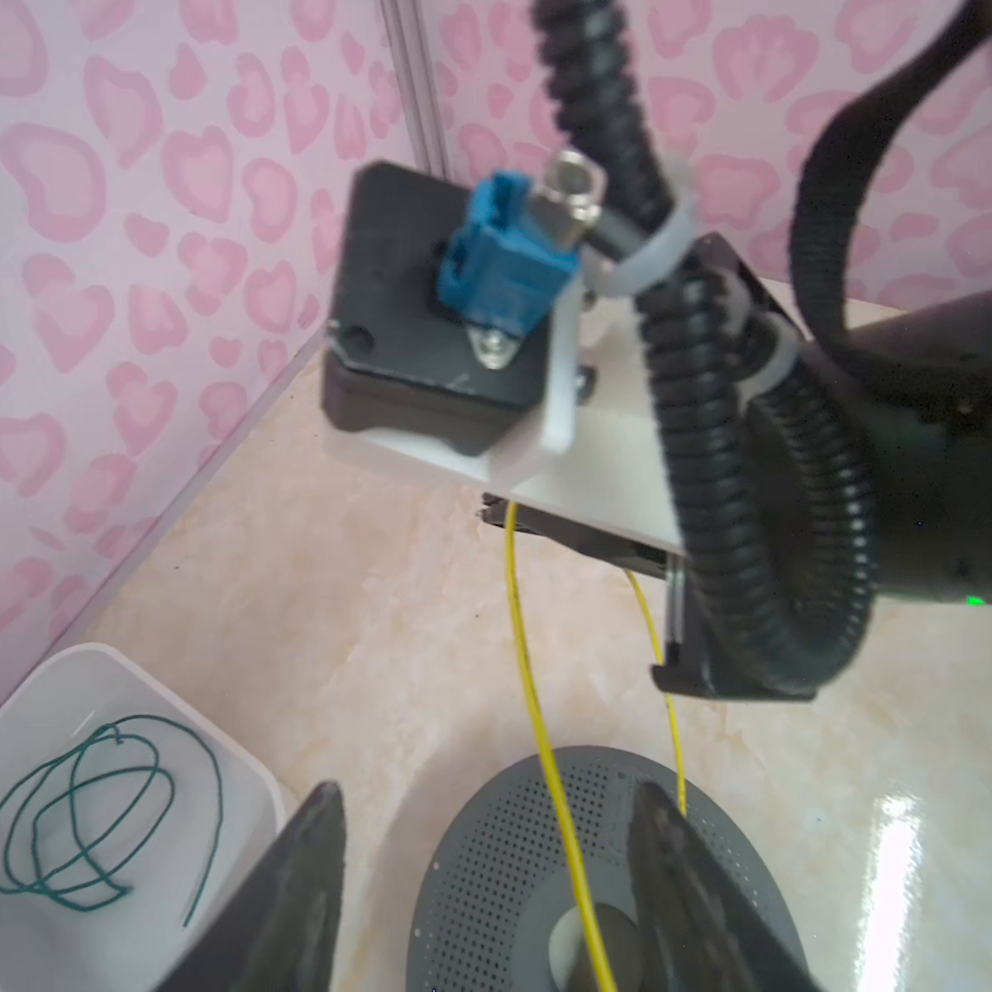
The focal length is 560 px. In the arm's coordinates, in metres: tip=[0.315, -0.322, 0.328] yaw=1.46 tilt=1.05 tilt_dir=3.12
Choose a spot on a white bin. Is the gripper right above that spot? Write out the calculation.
White bin: at (26, 945)
Spot straight below the gripper: (545, 866)
Error right in the picture ~ -0.329 m
Error up in the picture ~ -0.036 m
Picture right, in the arm's axes = (cos(yaw), sin(yaw)) = (cos(1.46), sin(1.46)) = (0.111, 0.994)
Picture up, in the arm's axes = (-sin(yaw), cos(yaw)) = (-0.994, 0.111)
Move = error right * picture right + error up * picture up = -0.329 * (0.111, 0.994) + (-0.036) * (-0.994, 0.111) = (-0.001, -0.331) m
Target = tip + move = (0.315, -0.322) + (-0.001, -0.331) = (0.314, -0.653) m
Length of the move = sqrt((-0.001)**2 + (-0.331)**2) = 0.331 m
Lined up (within 0.02 m)? 0.331 >= 0.02, so no
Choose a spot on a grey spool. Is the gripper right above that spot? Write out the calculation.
Grey spool: at (495, 900)
Spot straight below the gripper: (545, 866)
Error right in the picture ~ -0.028 m
Error up in the picture ~ -0.014 m
Picture right, in the arm's axes = (cos(yaw), sin(yaw)) = (cos(1.46), sin(1.46)) = (0.111, 0.994)
Picture up, in the arm's axes = (-sin(yaw), cos(yaw)) = (-0.994, 0.111)
Move = error right * picture right + error up * picture up = -0.028 * (0.111, 0.994) + (-0.014) * (-0.994, 0.111) = (0.011, -0.029) m
Target = tip + move = (0.315, -0.322) + (0.011, -0.029) = (0.326, -0.351) m
Length of the move = sqrt(0.011**2 + (-0.029)**2) = 0.031 m
Lined up (within 0.02 m)? 0.031 >= 0.02, so no
